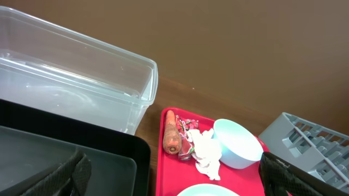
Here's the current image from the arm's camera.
How far is the carrot at (171, 133) beyond where the jaws currently end, along the gripper axis? [centimeters] Just the number.
Answer:
19.5
Tell me the sideways distance I'd have to cover to line up with the carrot at (171, 133). [centimeters] Just the number. Use signs: + is right.
Answer:
-0.5
